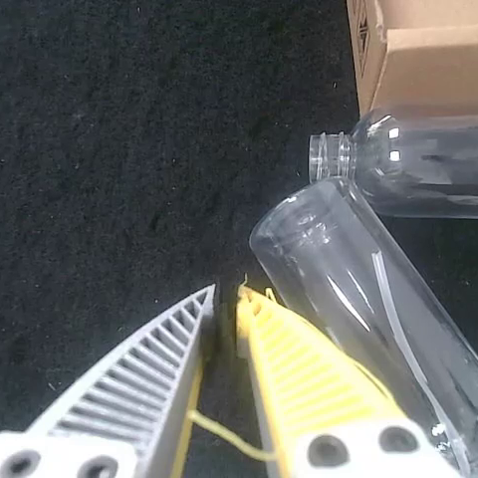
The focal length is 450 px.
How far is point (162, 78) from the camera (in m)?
0.21
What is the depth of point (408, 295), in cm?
13.4
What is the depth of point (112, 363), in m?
0.10
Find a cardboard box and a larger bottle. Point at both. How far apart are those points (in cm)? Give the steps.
Cardboard box: pixel (458, 54), depth: about 14.6 cm
Larger bottle: pixel (433, 166), depth: about 15.6 cm
Difference across the image: about 3.5 cm
Depth difference = 15.6 - 14.6 = 1.0 cm
Distance = sqrt(difference across the image^2 + depth difference^2) = sqrt(3.5^2 + 1.0^2) = 3.6 cm
